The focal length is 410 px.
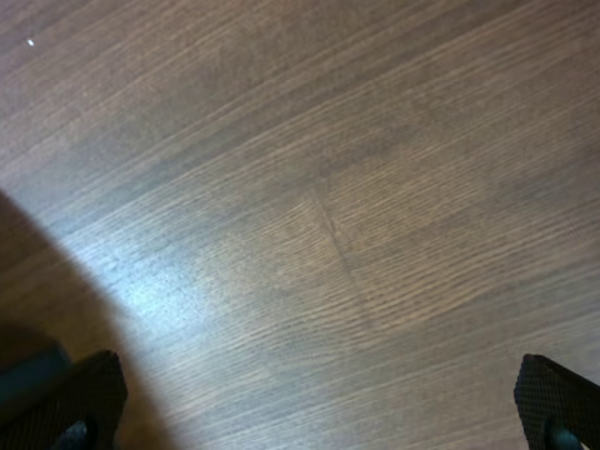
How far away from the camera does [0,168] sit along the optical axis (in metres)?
0.297

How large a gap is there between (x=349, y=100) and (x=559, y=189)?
129 mm

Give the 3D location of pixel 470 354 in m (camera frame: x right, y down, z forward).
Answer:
(0.102, 0.077, 0.237)

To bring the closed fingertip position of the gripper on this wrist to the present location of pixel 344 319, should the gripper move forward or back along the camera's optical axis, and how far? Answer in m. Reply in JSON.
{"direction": "forward", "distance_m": 0.157}

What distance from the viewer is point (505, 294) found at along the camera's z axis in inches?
9.03

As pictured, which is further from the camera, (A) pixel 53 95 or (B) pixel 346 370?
(A) pixel 53 95

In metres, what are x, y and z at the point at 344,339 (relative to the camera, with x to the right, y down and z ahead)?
(0.028, 0.072, 0.253)

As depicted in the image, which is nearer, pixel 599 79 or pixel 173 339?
pixel 599 79

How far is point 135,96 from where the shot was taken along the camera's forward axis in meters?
0.269

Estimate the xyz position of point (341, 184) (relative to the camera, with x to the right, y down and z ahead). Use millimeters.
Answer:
(26, -25, 245)

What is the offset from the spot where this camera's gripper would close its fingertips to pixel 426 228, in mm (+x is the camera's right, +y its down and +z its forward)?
(70, -33, 141)

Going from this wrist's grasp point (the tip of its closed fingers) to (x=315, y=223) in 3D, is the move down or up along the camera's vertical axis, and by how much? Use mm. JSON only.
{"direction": "up", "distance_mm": 36}

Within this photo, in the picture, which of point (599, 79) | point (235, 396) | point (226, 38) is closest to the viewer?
point (599, 79)

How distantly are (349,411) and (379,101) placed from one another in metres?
0.193

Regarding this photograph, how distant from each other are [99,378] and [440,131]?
0.207 m

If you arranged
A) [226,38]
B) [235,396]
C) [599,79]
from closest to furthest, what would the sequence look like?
[599,79] → [226,38] → [235,396]

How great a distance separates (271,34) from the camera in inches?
9.68

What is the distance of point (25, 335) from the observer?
306 mm

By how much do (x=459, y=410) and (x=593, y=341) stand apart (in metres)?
0.086

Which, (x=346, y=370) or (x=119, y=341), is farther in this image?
(x=119, y=341)

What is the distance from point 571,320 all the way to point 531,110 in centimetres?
12.1

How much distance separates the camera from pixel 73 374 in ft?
0.263

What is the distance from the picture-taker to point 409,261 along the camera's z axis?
0.240 metres

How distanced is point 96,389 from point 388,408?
208 mm

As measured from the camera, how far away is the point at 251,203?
10.17 inches

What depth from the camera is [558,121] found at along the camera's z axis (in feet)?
0.706

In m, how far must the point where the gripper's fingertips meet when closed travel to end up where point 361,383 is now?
0.175
